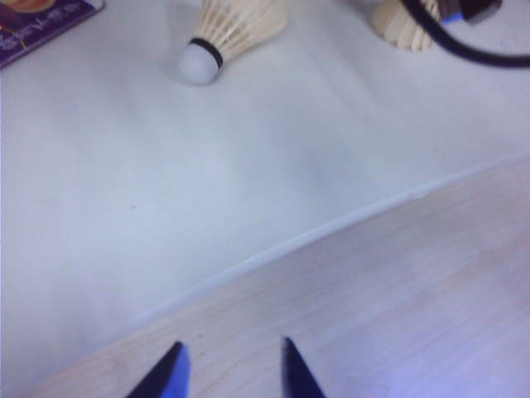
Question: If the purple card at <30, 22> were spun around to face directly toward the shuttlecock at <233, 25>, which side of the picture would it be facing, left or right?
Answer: right

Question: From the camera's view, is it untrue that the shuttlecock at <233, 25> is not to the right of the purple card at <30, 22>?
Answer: yes

